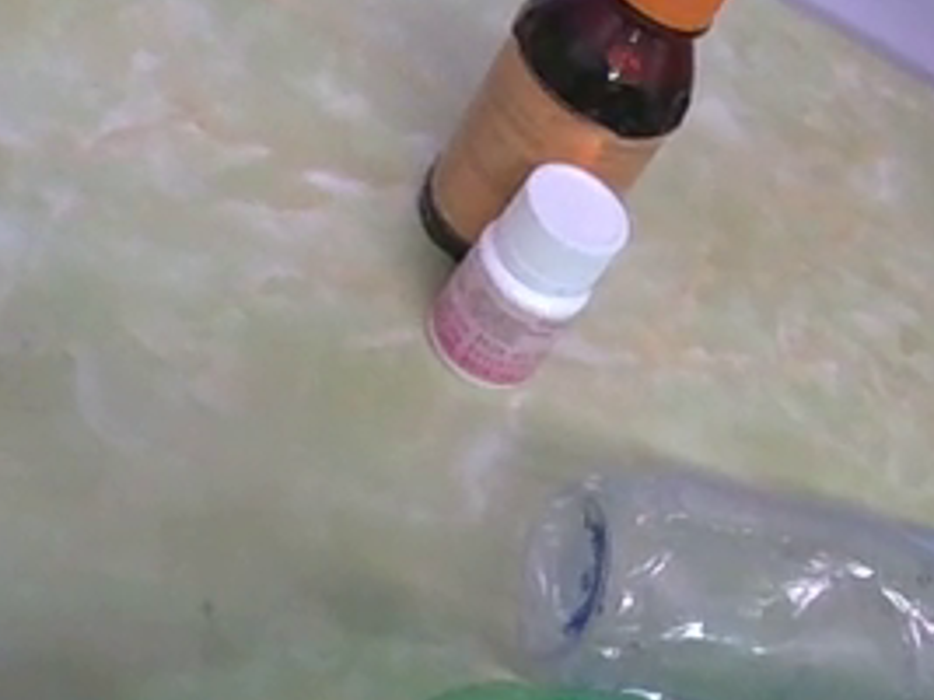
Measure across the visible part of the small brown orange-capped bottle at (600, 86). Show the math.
True size ≈ 4.0 cm
Endpoints: (513, 37), (674, 128)
Size in the image = sqrt((674 - 513)^2 + (128 - 37)^2) = 185 px
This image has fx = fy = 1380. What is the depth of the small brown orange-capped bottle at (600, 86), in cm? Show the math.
Distance from the camera = focal length * true size / size in the image = 1380 * 4.0 / 185 = 29.8 cm
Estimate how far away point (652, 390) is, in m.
0.36
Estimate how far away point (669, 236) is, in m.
0.40
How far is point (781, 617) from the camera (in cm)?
27.2
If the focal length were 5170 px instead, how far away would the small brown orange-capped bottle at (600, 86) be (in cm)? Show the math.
Distance from the camera = focal length * true size / size in the image = 5170 * 4.0 / 185 = 111.8 cm
